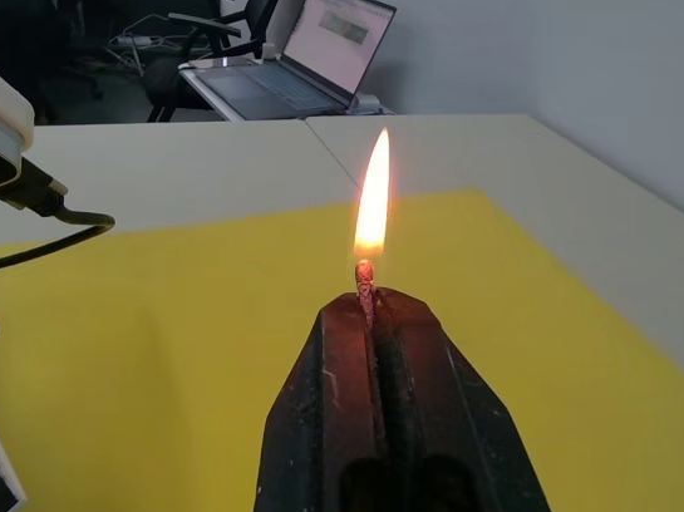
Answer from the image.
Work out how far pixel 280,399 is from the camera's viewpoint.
About 0.069 metres from the camera.
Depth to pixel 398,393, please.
It's about 0.069 metres away.
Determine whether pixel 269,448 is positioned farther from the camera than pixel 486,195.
nope
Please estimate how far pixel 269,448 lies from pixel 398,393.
It's about 0.019 metres.
